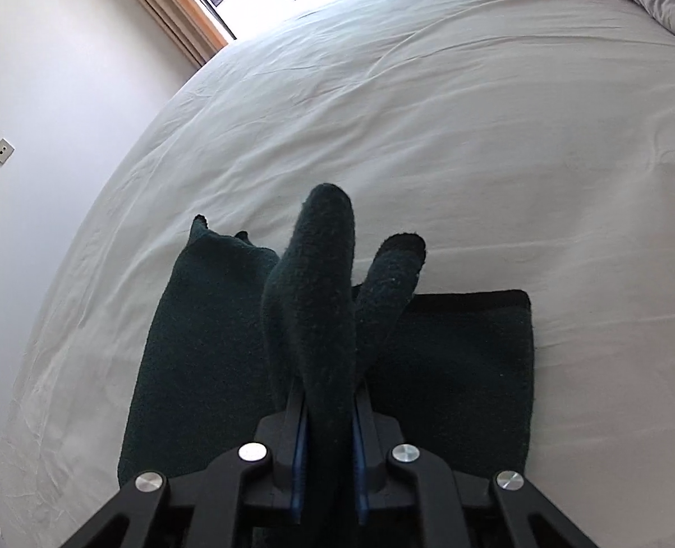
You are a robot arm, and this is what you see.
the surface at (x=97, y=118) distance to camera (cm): 128
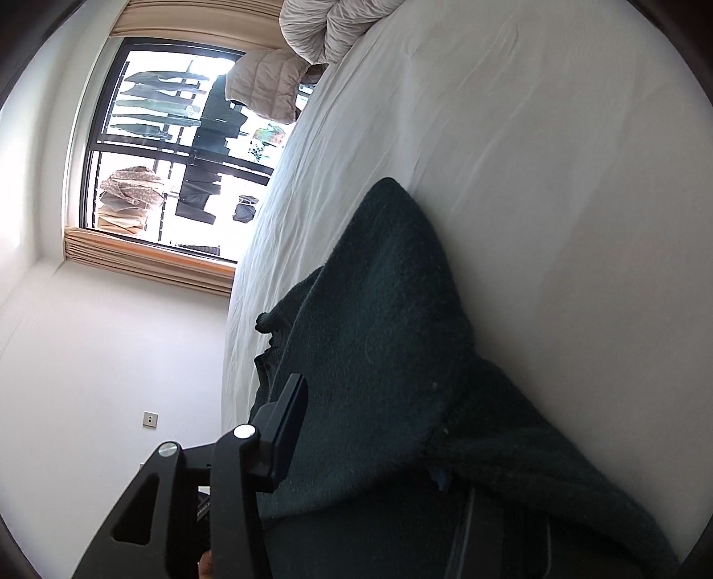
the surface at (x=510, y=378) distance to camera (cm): 9
